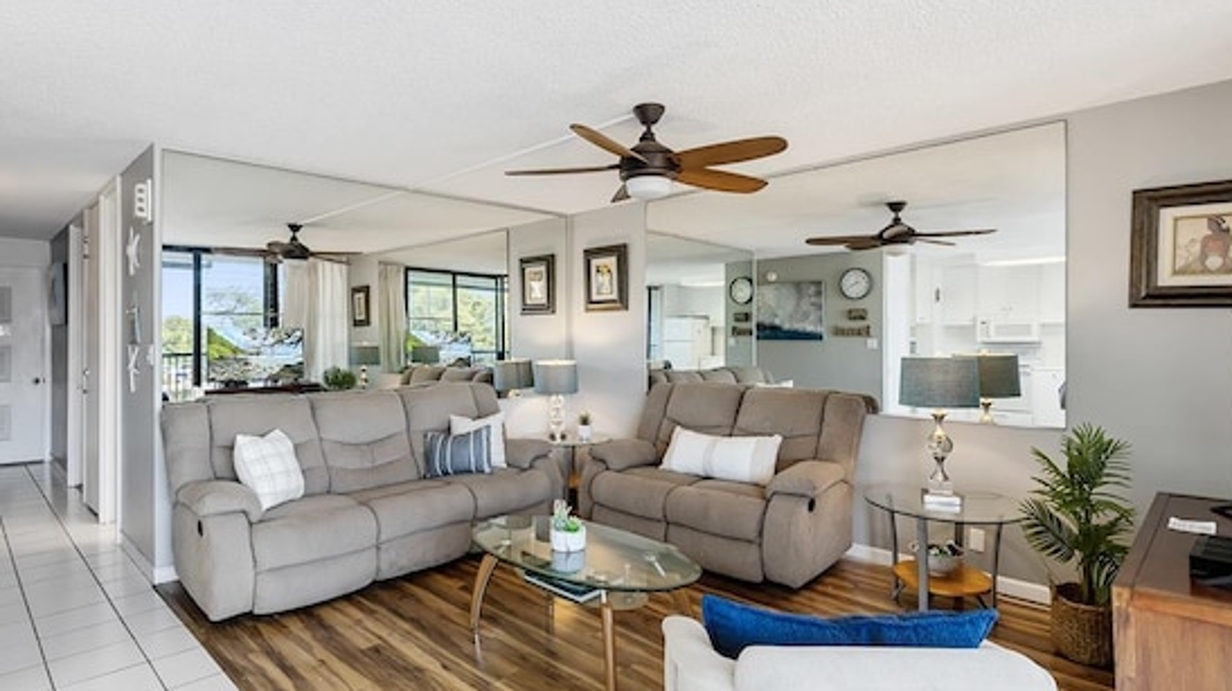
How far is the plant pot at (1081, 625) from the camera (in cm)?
271.5
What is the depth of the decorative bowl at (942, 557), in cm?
329.7
